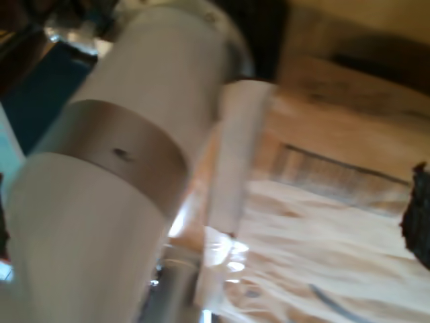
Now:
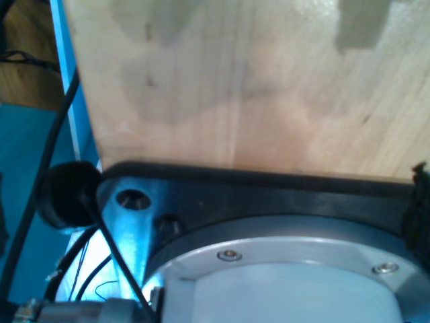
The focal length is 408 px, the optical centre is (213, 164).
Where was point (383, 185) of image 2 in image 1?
out of view
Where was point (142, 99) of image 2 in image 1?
out of view
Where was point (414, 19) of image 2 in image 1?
out of view
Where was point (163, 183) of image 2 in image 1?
out of view
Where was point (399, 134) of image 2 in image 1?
out of view
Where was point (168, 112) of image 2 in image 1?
out of view
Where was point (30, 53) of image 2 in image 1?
out of view
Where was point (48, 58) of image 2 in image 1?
out of view
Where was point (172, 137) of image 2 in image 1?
out of view
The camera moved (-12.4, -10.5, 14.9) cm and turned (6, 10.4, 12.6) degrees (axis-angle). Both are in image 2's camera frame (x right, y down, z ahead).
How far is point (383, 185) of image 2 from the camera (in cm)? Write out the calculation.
Match in image 1: out of view, so can't triangulate
Depth ≈ 13.2 cm
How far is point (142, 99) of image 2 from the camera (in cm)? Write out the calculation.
Match in image 1: out of view, so can't triangulate
Depth ≈ 11.4 cm
